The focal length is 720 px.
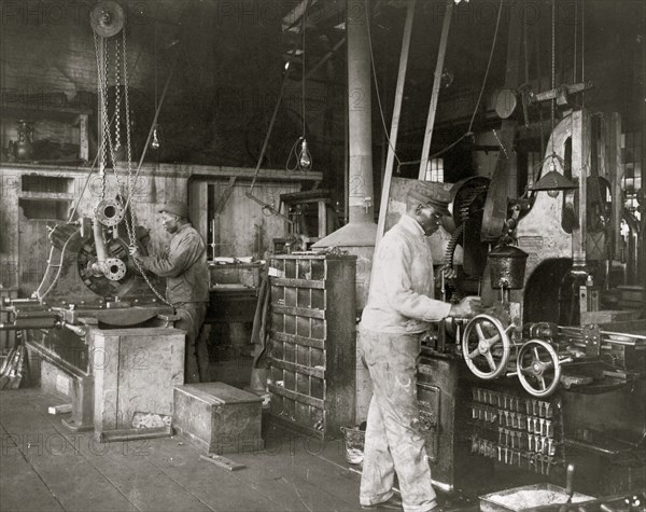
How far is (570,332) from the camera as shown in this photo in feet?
13.1

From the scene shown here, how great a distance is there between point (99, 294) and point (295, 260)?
2.41 m

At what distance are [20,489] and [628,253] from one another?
242 inches

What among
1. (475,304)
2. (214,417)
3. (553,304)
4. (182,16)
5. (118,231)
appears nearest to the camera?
(475,304)

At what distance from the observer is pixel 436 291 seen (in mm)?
4918

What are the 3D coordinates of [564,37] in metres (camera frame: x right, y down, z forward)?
(3.11, -2.81, 9.26)

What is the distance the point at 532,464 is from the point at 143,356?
2.74 m

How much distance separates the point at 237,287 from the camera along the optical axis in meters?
8.04

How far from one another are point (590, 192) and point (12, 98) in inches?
282

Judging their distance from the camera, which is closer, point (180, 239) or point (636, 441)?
point (636, 441)

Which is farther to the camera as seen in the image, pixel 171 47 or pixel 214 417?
pixel 171 47

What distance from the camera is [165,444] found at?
4887 mm

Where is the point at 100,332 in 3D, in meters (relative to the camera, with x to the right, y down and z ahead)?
(-1.56, 0.54, 5.06)

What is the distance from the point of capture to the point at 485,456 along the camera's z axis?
393 centimetres

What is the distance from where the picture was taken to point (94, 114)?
351 inches

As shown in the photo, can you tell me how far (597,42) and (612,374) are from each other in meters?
6.64

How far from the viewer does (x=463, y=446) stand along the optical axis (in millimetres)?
3883

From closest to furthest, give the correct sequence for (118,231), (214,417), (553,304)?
(214,417)
(553,304)
(118,231)

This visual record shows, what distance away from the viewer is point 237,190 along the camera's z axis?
9.59m

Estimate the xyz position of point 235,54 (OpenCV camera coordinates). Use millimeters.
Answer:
(-1288, -2955, 10578)

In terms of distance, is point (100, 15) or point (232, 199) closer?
point (100, 15)

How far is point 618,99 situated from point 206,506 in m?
7.34

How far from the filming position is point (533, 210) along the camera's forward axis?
5203 mm
